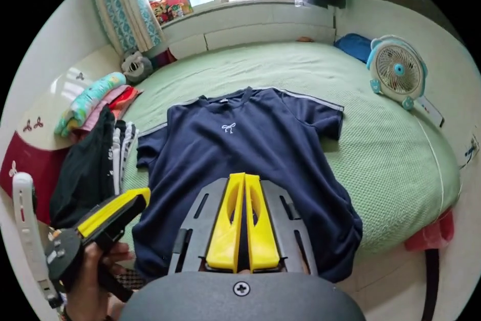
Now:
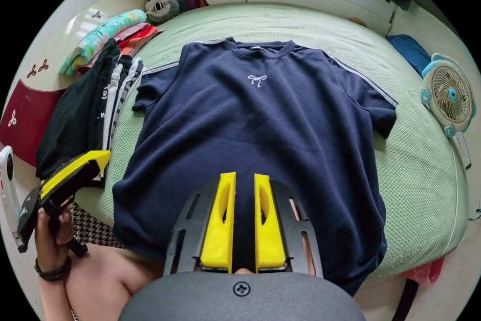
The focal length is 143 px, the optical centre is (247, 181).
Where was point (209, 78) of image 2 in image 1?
[193, 133]
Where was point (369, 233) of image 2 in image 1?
[338, 214]
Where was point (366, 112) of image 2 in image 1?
[312, 127]
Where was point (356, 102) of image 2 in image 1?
[305, 122]
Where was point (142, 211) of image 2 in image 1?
[160, 243]
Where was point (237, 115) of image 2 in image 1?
[220, 158]
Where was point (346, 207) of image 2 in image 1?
[313, 201]
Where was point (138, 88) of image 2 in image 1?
[137, 149]
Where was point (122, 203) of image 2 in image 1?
[141, 242]
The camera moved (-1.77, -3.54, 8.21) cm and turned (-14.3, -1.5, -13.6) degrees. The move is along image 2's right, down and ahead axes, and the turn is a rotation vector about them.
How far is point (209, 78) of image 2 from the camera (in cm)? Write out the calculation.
In image 1: (193, 133)
Lens distortion: too large to triangulate
Depth by eye ≈ 28.6 cm
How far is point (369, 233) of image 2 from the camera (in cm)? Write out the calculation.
In image 1: (338, 214)
Lens distortion: too large to triangulate
Depth by eye ≈ 15.9 cm
